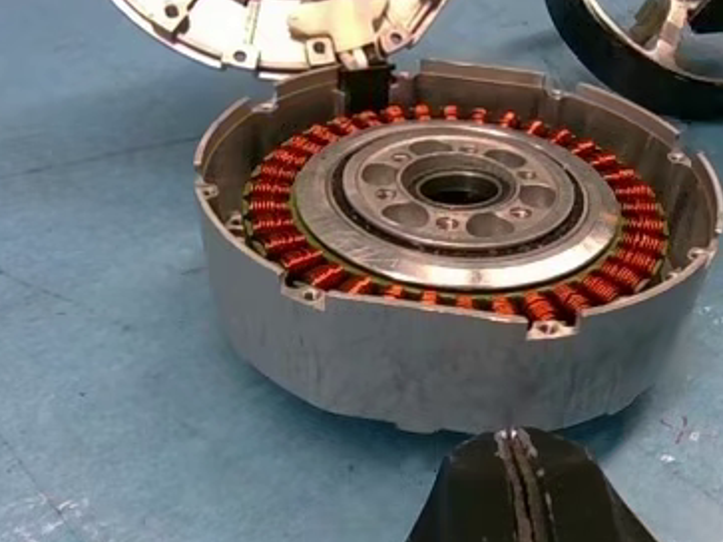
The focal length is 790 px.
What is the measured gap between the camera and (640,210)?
0.145 metres

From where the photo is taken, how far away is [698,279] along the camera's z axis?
4.79 inches

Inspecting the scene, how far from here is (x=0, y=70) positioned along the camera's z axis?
249mm

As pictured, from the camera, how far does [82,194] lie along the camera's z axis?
0.643ft

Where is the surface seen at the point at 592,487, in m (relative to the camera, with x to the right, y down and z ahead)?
(0.023, 0.022, 0.075)

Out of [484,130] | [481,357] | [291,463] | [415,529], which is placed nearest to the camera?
[415,529]

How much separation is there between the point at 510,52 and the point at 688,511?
18.6 centimetres

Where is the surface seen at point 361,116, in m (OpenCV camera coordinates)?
(0.000, -0.033, 0.174)

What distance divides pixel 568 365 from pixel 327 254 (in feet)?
0.145

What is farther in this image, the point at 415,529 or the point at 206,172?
the point at 206,172

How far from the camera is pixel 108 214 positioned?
0.623ft

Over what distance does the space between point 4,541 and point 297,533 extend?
0.044 metres

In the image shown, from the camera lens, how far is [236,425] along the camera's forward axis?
13.8cm

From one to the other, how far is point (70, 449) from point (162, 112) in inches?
4.78

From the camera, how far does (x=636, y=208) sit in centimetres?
14.6

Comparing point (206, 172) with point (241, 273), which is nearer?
point (241, 273)

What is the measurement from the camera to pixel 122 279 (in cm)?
17.0

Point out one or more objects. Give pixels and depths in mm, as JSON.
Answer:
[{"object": "housing", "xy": [437, 375], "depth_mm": 115}]
